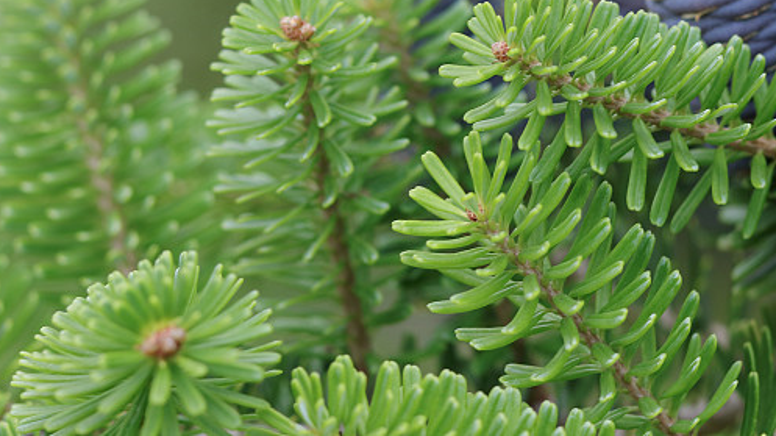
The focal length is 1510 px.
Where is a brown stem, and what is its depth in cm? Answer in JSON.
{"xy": [339, 243], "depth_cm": 26.2}
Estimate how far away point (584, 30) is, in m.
0.23
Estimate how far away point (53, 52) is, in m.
0.29
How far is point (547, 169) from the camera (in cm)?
22.9
